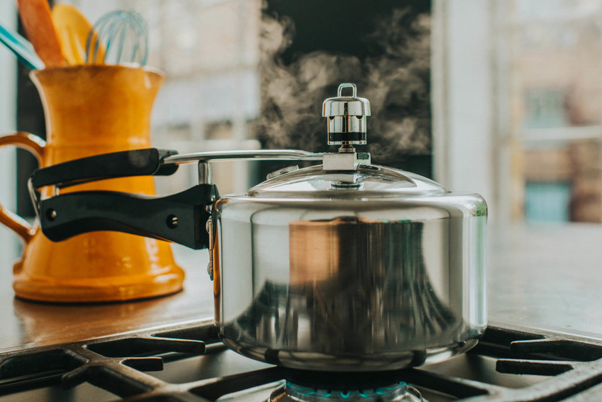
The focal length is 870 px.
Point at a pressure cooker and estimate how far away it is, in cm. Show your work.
Location: (307, 250)
Opposite edges: (32, 178), (484, 293)
Size in the image = √((484 - 32)² + (293 - 178)²) = 466 px
Actual size ≈ 31.7 cm
Distance from the camera = focal length × actual size / size in the image = 870 × 31.7 / 466 = 59.2 cm
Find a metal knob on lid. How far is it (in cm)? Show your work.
Location: (346, 118)
Opposite edges: (346, 145), (347, 83)
Size in the image = √((347 - 346)² + (145 - 83)²) = 62 px
Actual size ≈ 4.6 cm
Distance from the camera = focal length × actual size / size in the image = 870 × 4.6 / 62 = 64.5 cm
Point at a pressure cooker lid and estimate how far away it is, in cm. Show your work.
Location: (346, 184)
Opposite edges: (247, 193), (440, 184)
Size in the image = √((440 - 247)² + (193 - 184)²) = 193 px
Actual size ≈ 13.7 cm
Distance from the camera = focal length × actual size / size in the image = 870 × 13.7 / 193 = 61.8 cm
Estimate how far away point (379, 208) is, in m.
0.573
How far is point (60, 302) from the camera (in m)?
0.911
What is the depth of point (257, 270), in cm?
59.9
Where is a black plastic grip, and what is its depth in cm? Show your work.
Location: (131, 215)
Opposite edges: (40, 215), (209, 216)
Size in the image = √((209 - 40)² + (216 - 215)²) = 169 px
Actual size ≈ 15.2 cm
Distance from the camera = focal length × actual size / size in the image = 870 × 15.2 / 169 = 78.2 cm
